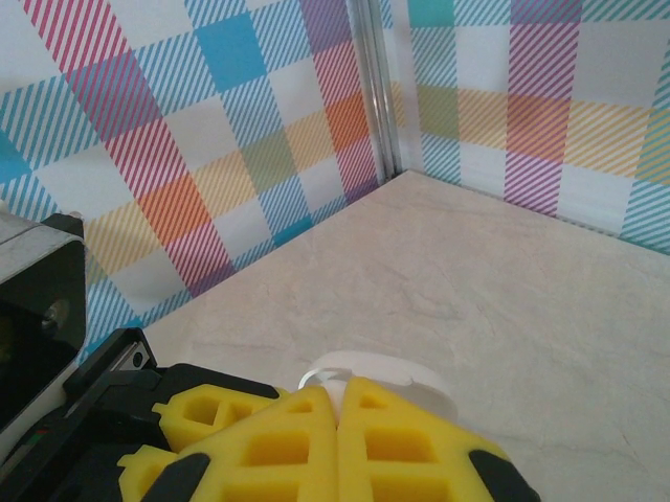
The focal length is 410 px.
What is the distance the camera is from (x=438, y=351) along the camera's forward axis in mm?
459

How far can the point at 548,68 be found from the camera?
515 mm

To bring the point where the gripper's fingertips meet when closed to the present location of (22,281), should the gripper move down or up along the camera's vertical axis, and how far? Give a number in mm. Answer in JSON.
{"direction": "up", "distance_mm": 29}

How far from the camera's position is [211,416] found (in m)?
0.13

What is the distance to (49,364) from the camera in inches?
4.09

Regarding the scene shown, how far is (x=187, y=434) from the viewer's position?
0.12 m

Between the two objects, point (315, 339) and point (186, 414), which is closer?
point (186, 414)

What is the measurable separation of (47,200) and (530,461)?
0.61m

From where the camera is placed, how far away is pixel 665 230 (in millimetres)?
499

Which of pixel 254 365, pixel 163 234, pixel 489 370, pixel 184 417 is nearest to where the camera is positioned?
pixel 184 417

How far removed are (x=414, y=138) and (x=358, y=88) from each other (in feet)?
0.45

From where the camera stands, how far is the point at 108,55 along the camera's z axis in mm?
505

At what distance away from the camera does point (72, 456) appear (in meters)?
0.11

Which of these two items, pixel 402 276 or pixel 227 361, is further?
pixel 402 276

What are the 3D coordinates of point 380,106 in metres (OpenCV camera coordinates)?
(0.095, -0.275, 0.770)

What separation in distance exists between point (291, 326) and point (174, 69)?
38.2 centimetres

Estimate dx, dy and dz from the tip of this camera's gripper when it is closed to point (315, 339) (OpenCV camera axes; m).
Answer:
(-0.020, 0.074, 0.423)

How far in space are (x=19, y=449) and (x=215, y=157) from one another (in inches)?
22.30

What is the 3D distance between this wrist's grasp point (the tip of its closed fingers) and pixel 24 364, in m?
0.07

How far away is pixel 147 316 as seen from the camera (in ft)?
2.19

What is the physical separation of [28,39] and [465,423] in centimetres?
61.8

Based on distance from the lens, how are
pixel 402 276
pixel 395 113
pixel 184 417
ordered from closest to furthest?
1. pixel 184 417
2. pixel 402 276
3. pixel 395 113

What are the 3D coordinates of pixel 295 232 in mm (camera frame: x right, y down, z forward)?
(-65, -38, 786)

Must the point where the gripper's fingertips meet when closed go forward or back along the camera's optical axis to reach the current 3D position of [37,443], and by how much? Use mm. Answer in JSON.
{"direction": "forward", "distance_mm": 19}

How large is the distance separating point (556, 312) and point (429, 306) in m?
0.14

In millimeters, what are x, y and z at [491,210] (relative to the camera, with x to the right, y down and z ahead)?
(253, -66, 644)

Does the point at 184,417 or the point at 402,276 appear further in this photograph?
the point at 402,276
